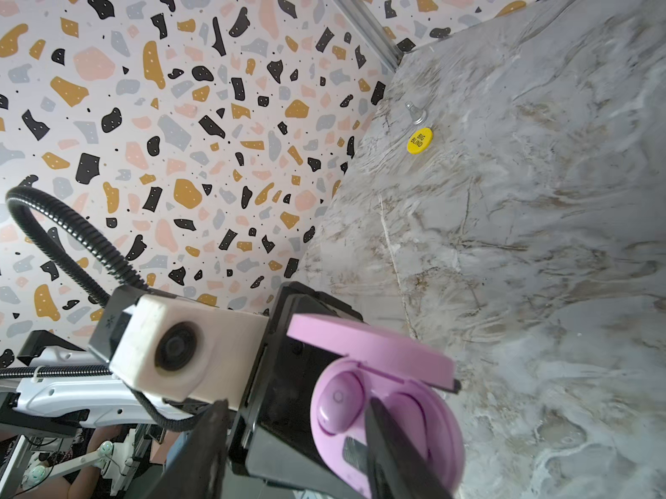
Prompt: On which side, left or right, of the fingers is the earbud at column 341, row 402?
Response: right

Prompt: Give the along-axis distance from the fingertip plane to the earbud at column 341, row 402. Give it in cm. Just the number.
Response: 1.0

